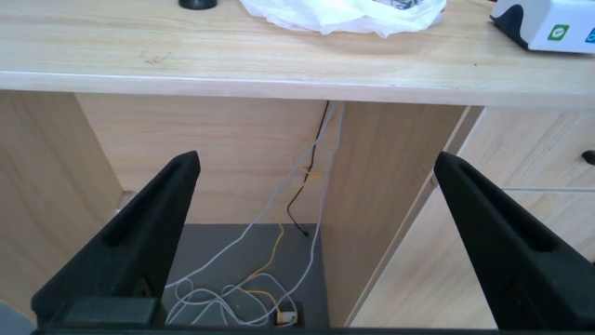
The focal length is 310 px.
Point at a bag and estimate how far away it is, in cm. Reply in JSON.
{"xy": [344, 14], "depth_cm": 34.3}
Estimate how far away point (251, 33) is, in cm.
36.5
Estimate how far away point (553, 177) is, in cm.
45.7
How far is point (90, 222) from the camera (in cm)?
89.1
